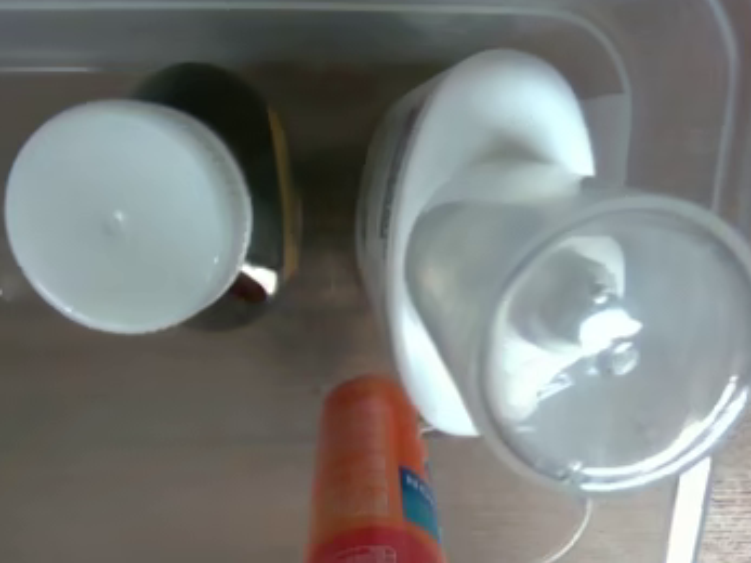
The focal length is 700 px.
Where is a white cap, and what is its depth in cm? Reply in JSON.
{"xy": [130, 204], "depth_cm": 8.9}
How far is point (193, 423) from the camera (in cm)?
22.3
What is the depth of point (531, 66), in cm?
10.3
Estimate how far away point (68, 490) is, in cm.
22.8
